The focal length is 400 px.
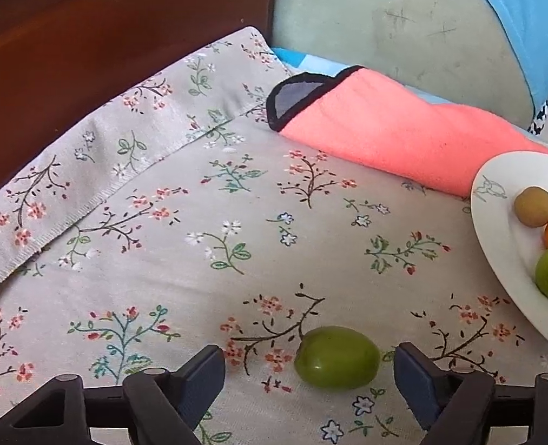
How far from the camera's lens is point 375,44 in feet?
1.329

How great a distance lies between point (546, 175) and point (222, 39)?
1.025 ft

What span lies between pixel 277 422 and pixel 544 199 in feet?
0.687

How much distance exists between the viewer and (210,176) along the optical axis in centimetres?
26.8

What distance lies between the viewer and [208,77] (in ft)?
1.075

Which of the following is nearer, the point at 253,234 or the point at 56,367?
the point at 56,367

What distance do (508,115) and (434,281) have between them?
0.273 meters

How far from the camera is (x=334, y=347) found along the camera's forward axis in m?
0.154

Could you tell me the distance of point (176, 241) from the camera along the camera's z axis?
224 mm

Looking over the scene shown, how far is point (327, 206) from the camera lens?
0.247 meters

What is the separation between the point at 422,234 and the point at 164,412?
0.194m

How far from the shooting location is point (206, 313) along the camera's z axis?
0.628 ft

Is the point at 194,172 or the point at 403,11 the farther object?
the point at 403,11

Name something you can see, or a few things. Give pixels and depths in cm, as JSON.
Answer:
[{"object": "dark wooden headboard", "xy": [42, 44], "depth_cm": 21.0}, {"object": "plate", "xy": [496, 227], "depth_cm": 22.1}, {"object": "green fruit", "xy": [337, 357], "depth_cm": 15.2}, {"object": "grey-green cushion", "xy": [383, 17], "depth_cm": 38.1}, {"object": "pink towel", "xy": [399, 135], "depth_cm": 27.4}, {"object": "floral cloth", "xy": [204, 227], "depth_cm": 23.2}]

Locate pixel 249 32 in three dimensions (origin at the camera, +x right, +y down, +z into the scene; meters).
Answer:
(-0.028, -0.193, 0.378)

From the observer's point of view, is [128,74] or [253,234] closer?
[253,234]

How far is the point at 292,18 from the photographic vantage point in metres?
0.437

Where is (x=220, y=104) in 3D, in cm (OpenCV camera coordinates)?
(-4.4, -9.6, 32.0)
